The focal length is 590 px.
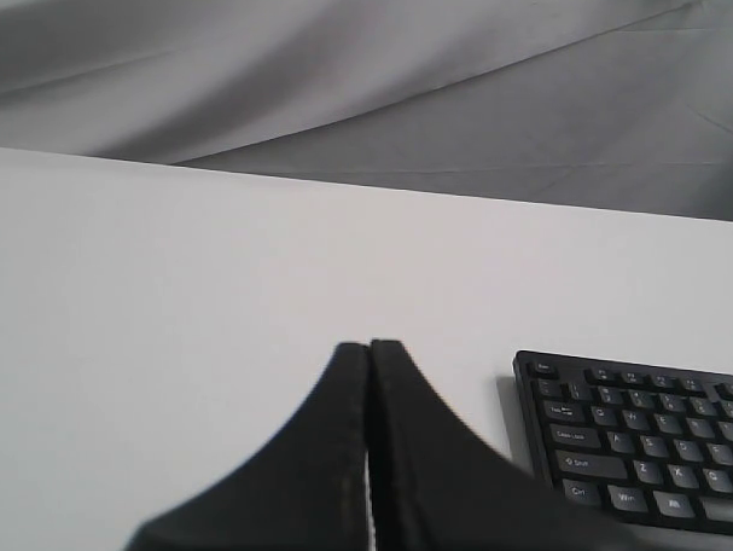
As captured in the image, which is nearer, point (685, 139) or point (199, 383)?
point (199, 383)

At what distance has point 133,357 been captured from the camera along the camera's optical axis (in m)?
0.397

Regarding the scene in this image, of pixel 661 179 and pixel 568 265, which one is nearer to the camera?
pixel 568 265

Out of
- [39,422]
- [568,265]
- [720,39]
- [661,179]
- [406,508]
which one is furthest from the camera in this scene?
[661,179]

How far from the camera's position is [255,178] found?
618mm

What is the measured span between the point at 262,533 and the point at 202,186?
0.567m

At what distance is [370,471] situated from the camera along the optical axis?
99 mm

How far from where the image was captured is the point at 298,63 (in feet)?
2.912

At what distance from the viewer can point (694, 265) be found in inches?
22.04

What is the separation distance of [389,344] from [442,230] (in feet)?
1.512

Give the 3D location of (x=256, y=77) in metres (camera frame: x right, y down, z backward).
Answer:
(-0.167, -0.301, -0.896)

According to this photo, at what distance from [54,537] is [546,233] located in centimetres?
46.5

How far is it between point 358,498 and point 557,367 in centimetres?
34.8

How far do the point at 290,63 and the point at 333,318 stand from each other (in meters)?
0.567

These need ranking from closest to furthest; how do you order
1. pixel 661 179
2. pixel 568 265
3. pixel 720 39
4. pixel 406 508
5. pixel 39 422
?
pixel 406 508 → pixel 39 422 → pixel 568 265 → pixel 720 39 → pixel 661 179

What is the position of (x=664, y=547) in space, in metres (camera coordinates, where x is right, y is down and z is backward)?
(0.147, 0.134, -0.302)

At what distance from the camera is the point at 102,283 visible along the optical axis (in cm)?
45.7

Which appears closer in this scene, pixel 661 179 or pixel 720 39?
pixel 720 39

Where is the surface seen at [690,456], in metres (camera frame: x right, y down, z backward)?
(0.183, 0.102, -0.345)

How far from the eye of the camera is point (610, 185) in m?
1.042

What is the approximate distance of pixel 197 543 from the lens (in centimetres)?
5.6

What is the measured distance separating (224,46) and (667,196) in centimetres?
78.5

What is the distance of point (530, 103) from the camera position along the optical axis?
951 millimetres
